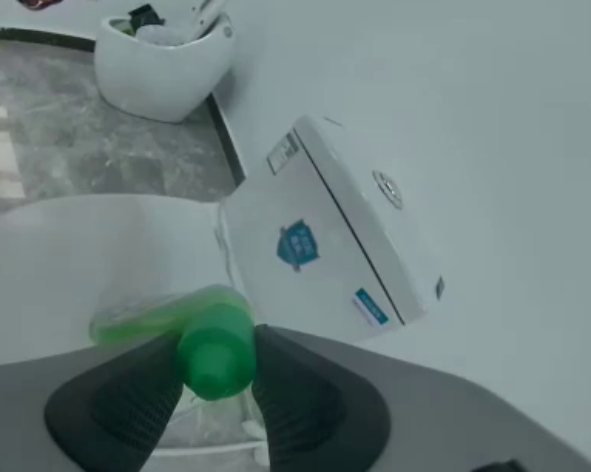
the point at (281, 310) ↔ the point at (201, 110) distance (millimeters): 1529
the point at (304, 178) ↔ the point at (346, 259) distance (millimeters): 142
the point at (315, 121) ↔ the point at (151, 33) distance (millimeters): 1027
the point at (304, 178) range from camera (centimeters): 37.9
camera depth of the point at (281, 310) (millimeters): 427
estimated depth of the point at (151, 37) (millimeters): 701
